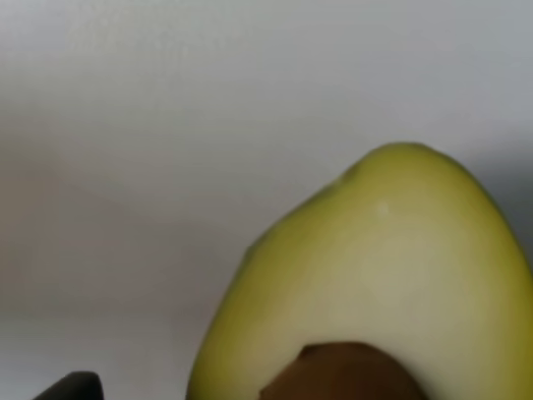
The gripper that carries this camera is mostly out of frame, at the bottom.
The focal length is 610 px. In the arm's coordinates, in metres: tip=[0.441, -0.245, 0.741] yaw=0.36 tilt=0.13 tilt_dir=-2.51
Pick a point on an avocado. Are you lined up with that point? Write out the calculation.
Avocado: at (406, 291)
Going straight down, the gripper lands at: (347, 391)
Error right in the image ≈ 0.010 m
Error up in the image ≈ 0.025 m
Image right, in the arm's axes = (cos(yaw), sin(yaw)) = (cos(0.36), sin(0.36)) = (0.936, 0.352)
Image up, in the arm's axes = (-sin(yaw), cos(yaw)) = (-0.352, 0.936)
Move = error right × image right + error up × image up = 0.010 × (0.936, 0.352) + 0.025 × (-0.352, 0.936) = (0.001, 0.027) m
New position = tip + move = (0.441, -0.245) + (0.001, 0.027) = (0.442, -0.218) m
Length of the move = √(0.001² + 0.027²) = 0.027 m
Lined up (within 0.02 m)? 0.027 ≥ 0.02, so no
